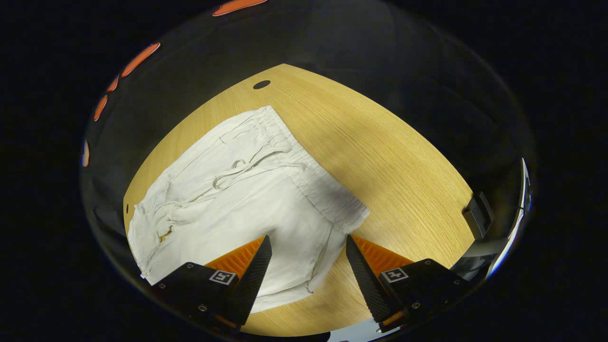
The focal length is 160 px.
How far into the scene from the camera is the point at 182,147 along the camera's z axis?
0.986 ft

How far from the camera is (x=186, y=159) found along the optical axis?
26.6 cm

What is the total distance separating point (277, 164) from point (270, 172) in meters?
0.02

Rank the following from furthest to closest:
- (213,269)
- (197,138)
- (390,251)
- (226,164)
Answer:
(197,138)
(226,164)
(390,251)
(213,269)

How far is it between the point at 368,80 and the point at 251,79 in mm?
467

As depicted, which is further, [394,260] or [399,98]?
[399,98]

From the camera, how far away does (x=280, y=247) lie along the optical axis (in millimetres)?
151

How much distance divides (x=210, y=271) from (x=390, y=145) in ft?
0.94

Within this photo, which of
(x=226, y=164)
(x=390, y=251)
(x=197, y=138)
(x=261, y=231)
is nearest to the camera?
(x=390, y=251)

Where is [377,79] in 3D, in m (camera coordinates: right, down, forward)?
(0.304, -0.450, 0.465)

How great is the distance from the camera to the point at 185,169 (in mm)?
251

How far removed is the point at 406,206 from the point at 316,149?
168mm

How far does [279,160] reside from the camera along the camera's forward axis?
0.697 feet

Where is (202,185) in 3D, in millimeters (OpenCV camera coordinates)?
(-178, 20, 221)

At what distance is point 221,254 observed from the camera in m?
0.15

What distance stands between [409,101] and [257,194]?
2.305 ft

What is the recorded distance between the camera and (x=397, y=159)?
0.21m

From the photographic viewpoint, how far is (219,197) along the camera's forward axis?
0.651ft

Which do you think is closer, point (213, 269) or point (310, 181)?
point (213, 269)

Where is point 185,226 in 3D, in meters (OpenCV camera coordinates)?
(-0.197, 0.098, 0.181)

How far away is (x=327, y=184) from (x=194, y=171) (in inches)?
9.84

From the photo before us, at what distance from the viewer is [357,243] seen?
122 mm
